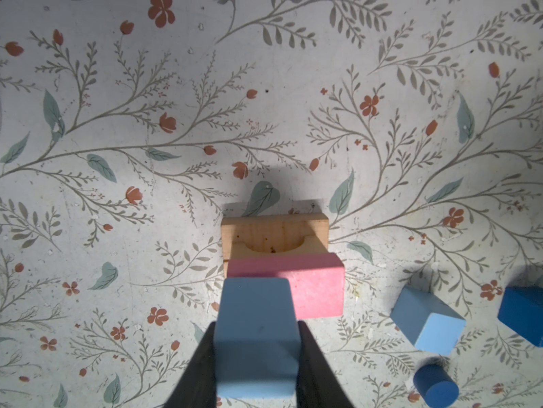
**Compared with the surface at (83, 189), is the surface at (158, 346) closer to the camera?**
no

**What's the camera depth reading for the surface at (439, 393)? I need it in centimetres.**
20.7 centimetres

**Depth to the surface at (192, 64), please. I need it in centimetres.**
14.2 centimetres

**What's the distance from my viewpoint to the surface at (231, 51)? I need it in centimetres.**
14.3 centimetres

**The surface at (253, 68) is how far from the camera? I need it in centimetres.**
14.7 centimetres

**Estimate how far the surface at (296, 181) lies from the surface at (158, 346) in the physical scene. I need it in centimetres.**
17.1 centimetres

